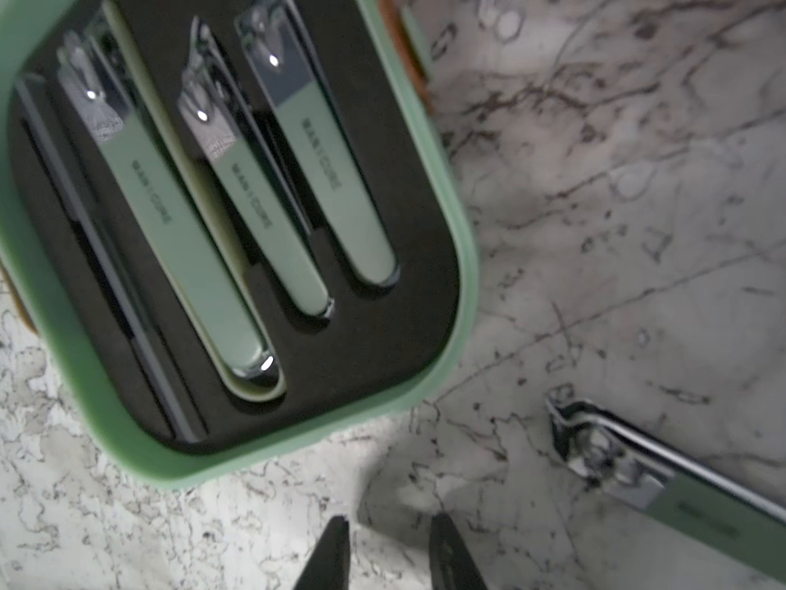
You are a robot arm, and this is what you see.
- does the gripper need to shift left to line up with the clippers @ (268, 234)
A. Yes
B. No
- A
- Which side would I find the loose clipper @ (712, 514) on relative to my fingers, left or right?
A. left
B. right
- B
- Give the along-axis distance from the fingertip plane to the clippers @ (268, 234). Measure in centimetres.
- 1.8 centimetres
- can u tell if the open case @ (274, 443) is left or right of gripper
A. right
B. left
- B
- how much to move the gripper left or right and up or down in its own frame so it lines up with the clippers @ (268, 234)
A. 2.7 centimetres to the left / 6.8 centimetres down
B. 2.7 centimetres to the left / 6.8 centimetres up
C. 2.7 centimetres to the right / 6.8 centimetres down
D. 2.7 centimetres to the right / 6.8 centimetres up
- B
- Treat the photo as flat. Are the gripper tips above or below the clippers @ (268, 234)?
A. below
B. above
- A
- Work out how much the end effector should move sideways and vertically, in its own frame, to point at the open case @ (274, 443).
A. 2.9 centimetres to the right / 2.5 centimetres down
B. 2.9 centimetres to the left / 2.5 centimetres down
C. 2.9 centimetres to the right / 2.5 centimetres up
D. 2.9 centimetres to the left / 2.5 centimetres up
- D
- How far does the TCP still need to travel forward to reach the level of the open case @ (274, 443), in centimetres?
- 0.7 centimetres
